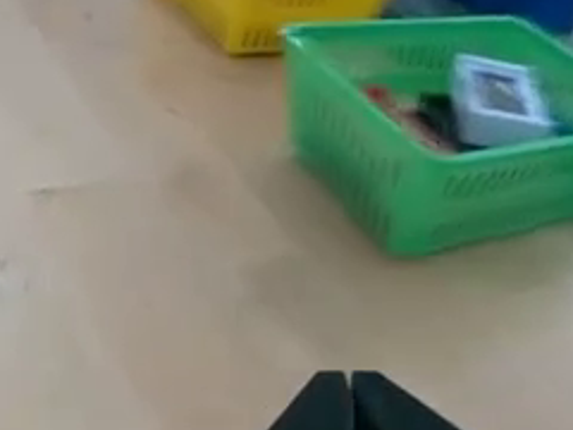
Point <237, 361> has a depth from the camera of 25 centimeters.
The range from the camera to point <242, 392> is 24 centimeters.
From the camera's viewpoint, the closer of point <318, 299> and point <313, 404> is point <313, 404>.
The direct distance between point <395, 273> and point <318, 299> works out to 4 centimeters.
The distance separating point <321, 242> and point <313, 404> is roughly 23 centimeters.
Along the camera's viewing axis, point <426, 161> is 28 centimeters out.
